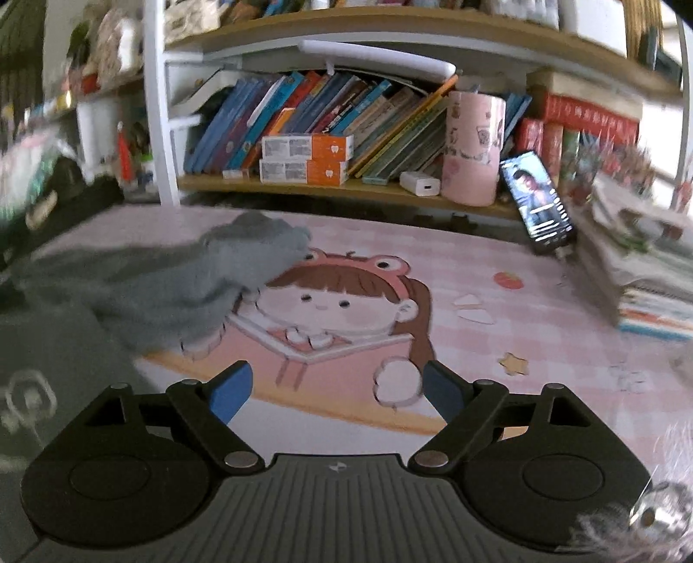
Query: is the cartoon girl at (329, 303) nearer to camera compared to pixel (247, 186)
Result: yep
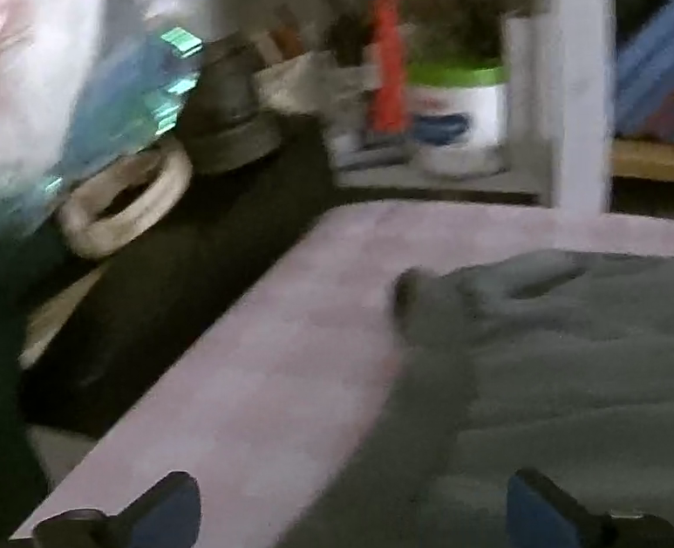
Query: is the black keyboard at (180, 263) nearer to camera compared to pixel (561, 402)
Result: nope
